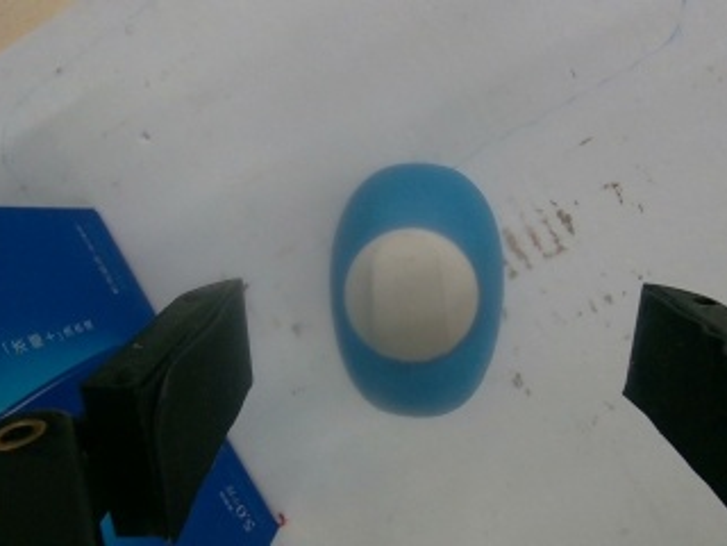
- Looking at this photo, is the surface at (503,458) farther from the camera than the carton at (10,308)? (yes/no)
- Yes
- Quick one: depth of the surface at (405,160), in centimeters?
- 30.0 cm
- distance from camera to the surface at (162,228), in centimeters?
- 32.6 cm
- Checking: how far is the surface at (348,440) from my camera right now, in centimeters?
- 32.6 cm
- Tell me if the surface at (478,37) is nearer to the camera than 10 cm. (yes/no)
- No
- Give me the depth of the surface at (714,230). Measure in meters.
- 0.280 m
